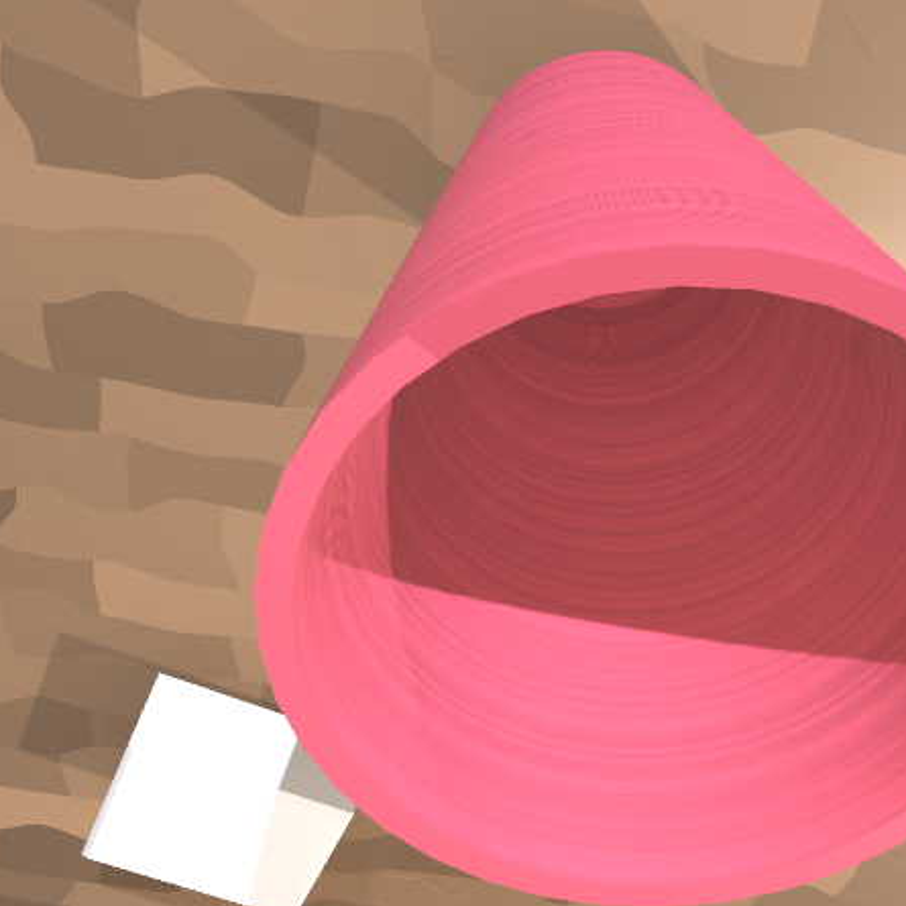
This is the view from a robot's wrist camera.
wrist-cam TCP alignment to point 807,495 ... right: 39mm, up: 8mm
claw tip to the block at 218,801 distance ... 148mm
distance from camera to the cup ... 147mm
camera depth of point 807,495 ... 135mm
